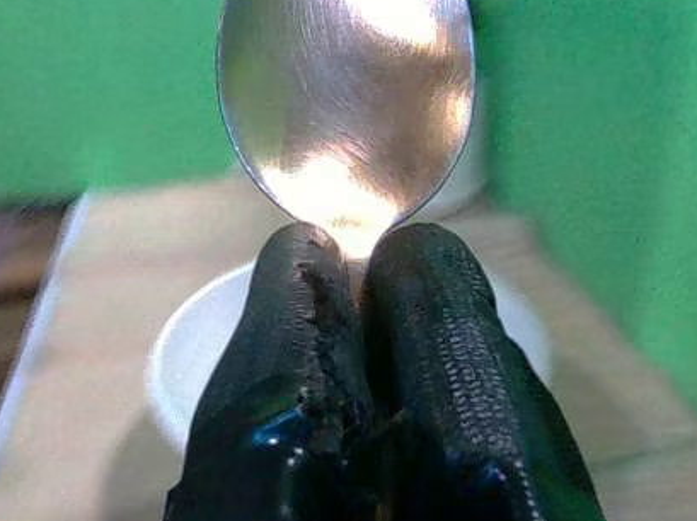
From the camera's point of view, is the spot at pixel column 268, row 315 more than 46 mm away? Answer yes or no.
yes
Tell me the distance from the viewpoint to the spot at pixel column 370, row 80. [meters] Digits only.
0.107
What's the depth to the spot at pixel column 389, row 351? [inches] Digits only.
2.9
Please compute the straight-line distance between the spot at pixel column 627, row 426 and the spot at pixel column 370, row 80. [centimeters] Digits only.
26.9
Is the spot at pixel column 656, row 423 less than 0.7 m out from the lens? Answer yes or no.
yes
